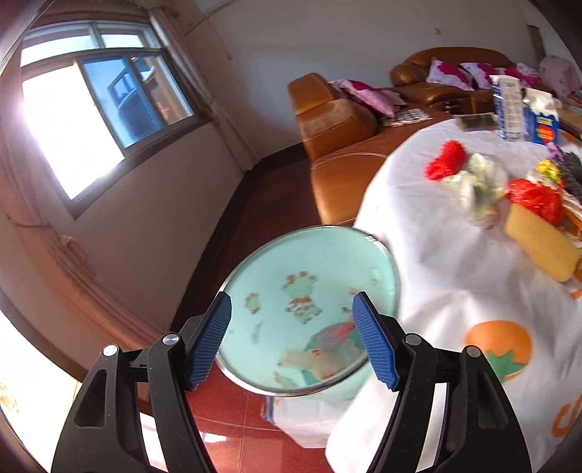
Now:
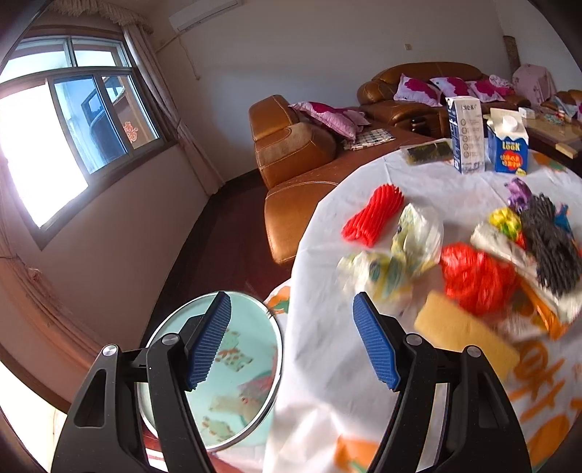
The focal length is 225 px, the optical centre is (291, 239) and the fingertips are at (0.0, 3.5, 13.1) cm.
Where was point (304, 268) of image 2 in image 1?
[399, 199]
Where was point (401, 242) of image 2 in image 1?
[477, 177]
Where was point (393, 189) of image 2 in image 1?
[458, 143]
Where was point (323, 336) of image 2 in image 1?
[437, 243]
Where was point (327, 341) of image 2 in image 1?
[443, 247]
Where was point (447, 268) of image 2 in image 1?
[515, 195]
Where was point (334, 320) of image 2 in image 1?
[442, 232]
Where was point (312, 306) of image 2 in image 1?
[418, 224]
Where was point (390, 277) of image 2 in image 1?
[478, 199]
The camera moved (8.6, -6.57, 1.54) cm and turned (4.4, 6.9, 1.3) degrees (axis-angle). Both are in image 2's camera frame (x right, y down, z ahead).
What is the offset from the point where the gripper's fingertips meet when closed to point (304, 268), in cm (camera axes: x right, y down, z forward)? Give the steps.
Same point in image 1: (399, 199)
Lens distortion: too large to triangulate
Depth ≈ 25.6 cm
Right of the camera = (x − centre x) × depth / focal length = (304 − 291) × 25.6 / 225 = 1.5 cm
Down from the camera = (y − centre y) × depth / focal length = (268 − 239) × 25.6 / 225 = 3.3 cm
From the fingertips = (right, down, depth) − fingertips = (1.5, 3.3, 25.6) − (0.0, 3.5, 13.1) = (1.5, -0.2, 12.5) cm
Between the fingers? no
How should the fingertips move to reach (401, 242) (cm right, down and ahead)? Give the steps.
Same point in image 1: (477, 177)
Lens distortion: too large to triangulate
Depth ≈ 20.3 cm
Right of the camera ≈ 10.8 cm
Down from the camera ≈ 0.3 cm
From the fingertips = (right, down, depth) − fingertips = (10.8, 0.3, 20.3) − (0.0, 3.5, 13.1) = (10.8, -3.2, 7.2) cm
Between the fingers? no
